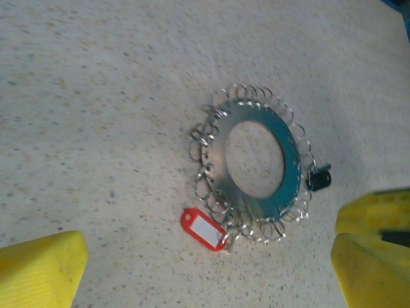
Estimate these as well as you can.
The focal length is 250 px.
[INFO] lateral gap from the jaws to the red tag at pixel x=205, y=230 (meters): left by 0.003
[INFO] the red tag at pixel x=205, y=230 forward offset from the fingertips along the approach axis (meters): 0.100
